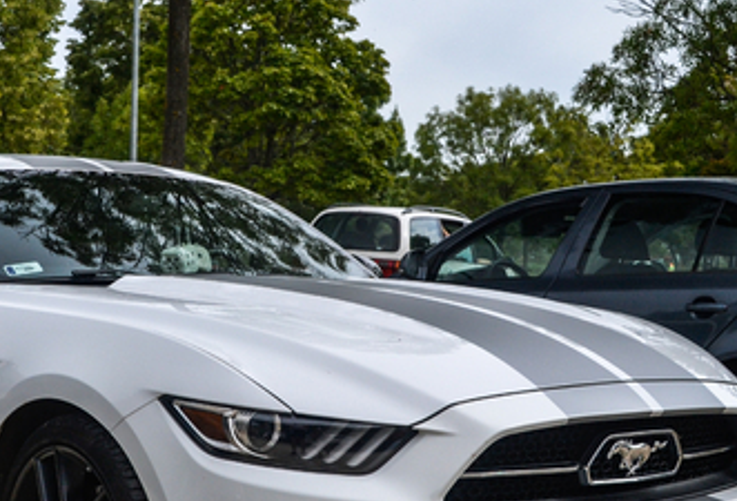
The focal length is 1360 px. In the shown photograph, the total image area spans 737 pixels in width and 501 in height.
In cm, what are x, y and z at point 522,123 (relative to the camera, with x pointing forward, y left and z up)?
(6658, -731, 606)

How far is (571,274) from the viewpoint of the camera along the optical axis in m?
6.82

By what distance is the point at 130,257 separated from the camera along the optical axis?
4.21 meters

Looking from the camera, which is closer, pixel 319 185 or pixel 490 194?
pixel 319 185

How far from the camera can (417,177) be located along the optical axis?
227 ft

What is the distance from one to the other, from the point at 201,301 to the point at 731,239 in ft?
10.9

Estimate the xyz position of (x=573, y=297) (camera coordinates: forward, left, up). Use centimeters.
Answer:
(670, -99, -23)

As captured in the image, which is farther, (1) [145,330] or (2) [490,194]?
(2) [490,194]

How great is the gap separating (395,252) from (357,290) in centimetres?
1431

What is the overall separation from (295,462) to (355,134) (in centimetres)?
3836

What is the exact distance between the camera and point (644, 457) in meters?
3.38

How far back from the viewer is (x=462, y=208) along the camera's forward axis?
65.5m

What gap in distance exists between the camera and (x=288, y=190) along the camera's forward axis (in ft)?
136

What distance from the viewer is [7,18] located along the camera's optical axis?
29650 mm

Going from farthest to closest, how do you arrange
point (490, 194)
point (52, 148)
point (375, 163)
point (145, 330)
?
point (490, 194)
point (375, 163)
point (52, 148)
point (145, 330)

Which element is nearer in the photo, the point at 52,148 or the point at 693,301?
the point at 693,301

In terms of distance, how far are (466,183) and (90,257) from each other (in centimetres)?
6138

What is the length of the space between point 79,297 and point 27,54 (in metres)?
27.3

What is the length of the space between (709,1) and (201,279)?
12.0m

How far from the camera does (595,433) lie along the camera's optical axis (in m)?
3.28

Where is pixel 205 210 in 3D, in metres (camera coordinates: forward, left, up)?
(4.72, 0.57, 0.14)

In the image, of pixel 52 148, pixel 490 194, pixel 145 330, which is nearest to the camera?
pixel 145 330

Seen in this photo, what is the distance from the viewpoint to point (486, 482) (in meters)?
3.11
